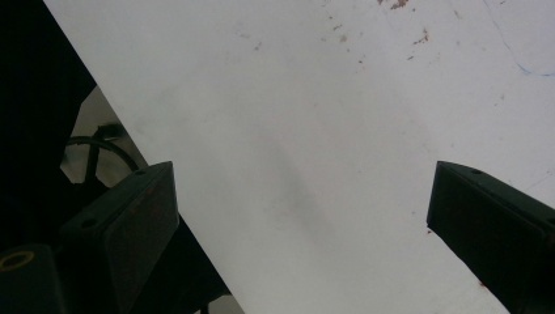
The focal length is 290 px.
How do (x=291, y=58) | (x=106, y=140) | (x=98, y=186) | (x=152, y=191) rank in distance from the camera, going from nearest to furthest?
(x=152, y=191)
(x=291, y=58)
(x=98, y=186)
(x=106, y=140)

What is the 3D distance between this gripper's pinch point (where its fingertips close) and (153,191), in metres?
0.055

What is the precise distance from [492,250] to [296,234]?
0.170 metres

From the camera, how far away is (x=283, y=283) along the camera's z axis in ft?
0.764

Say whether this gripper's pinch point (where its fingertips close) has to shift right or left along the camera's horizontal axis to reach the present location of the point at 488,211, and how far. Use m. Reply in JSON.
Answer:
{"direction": "right", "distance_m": 0.044}

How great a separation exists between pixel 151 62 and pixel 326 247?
20.3 cm

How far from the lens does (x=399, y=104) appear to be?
230 mm

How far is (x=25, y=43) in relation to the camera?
1.085 ft

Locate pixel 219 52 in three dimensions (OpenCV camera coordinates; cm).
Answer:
(-4.5, -8.1, 22.2)

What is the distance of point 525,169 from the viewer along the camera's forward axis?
0.238 metres

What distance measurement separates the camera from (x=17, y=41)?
326 millimetres

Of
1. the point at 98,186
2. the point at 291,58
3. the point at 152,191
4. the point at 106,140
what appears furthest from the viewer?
the point at 106,140

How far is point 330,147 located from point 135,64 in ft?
0.545

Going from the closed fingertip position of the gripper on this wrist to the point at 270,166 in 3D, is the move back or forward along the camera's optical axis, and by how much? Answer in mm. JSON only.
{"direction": "forward", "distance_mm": 116}

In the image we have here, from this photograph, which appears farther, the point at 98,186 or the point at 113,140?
the point at 113,140

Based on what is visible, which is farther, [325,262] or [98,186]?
[98,186]

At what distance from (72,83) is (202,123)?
0.276 metres

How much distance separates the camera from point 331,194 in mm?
231

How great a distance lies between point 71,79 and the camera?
1.233 ft

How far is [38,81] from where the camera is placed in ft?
1.131

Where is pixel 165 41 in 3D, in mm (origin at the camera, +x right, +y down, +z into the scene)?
(-87, -90, 220)

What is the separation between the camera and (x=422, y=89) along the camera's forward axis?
9.07 inches

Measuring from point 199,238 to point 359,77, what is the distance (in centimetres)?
18.2

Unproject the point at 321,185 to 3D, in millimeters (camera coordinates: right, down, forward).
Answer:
(36, 23, 231)

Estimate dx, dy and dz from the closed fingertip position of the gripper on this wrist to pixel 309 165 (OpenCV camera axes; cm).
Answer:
(1.7, 0.1, 11.7)

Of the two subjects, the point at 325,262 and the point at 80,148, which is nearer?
the point at 325,262
